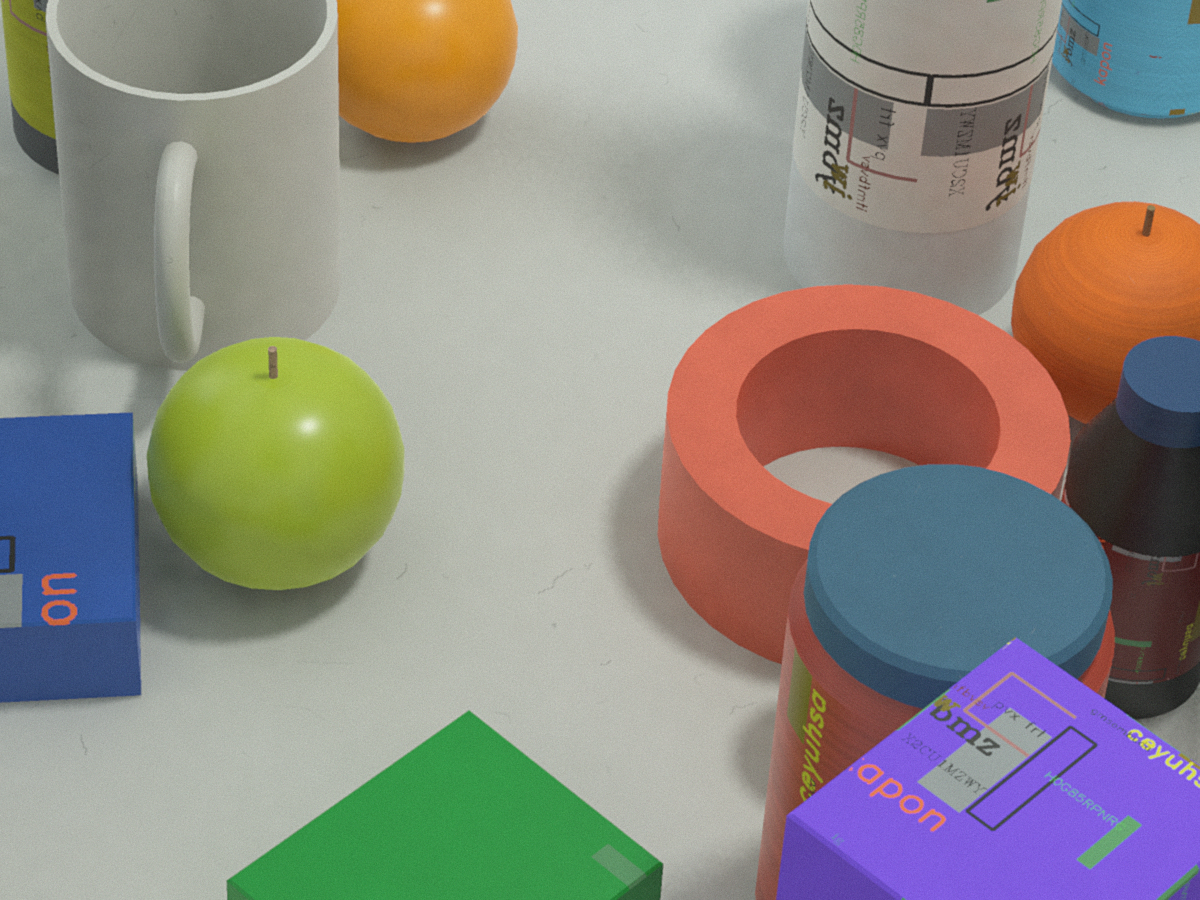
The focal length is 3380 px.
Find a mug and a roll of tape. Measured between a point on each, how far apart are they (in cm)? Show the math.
Mug: at (197, 174), depth ≈ 98.7 cm
Roll of tape: at (826, 396), depth ≈ 101.3 cm
Gap in the image plane ≈ 19.6 cm
Depth gap = 101.3 − 98.7 = 2.6 cm
Distance = √(gap in the image plane² + depth gap²) = √(19.6² + 2.6²) = 19.8 cm
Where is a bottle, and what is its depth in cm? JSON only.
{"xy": [1147, 522], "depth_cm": 90.0}
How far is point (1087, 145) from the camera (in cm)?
114.1
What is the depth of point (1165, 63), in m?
1.130
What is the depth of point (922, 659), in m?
0.783
